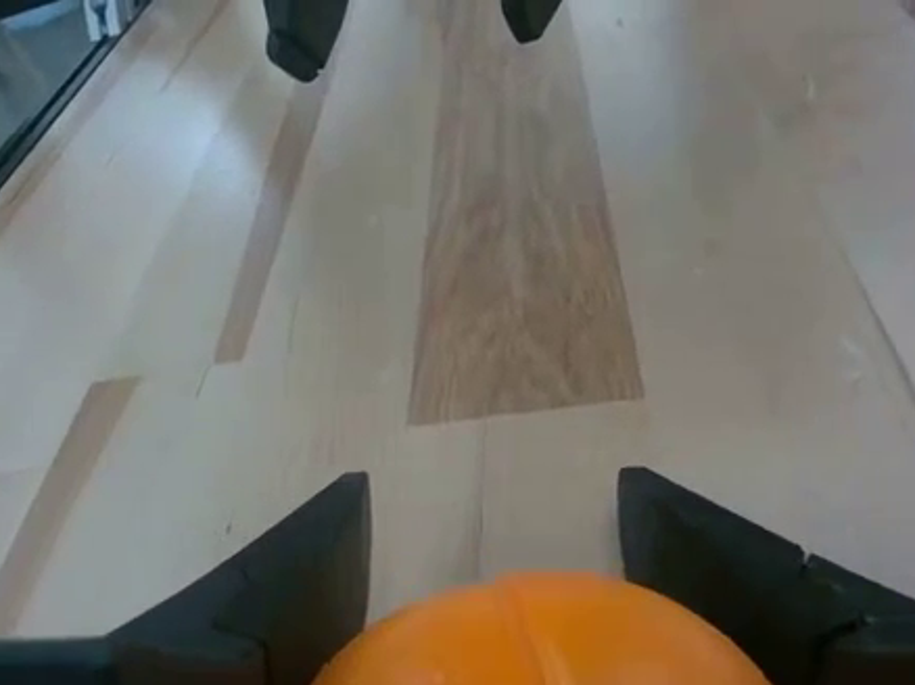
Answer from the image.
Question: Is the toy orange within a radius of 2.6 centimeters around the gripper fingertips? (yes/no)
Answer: no

